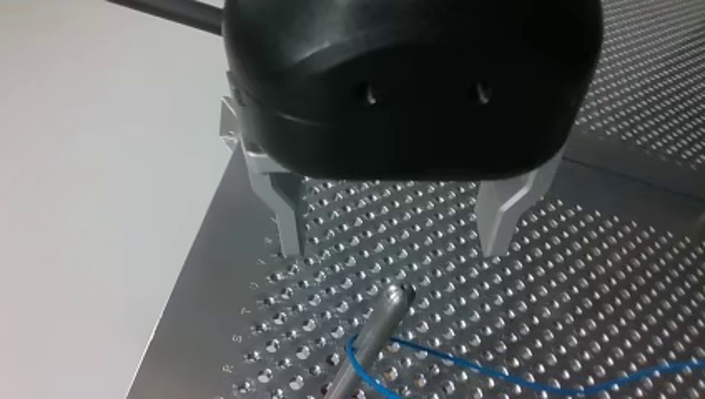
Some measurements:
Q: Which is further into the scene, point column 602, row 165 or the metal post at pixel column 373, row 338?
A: point column 602, row 165
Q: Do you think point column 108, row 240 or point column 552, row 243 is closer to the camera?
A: point column 108, row 240
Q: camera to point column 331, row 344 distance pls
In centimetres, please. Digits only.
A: 33.7
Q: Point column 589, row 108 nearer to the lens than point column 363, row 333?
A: No.
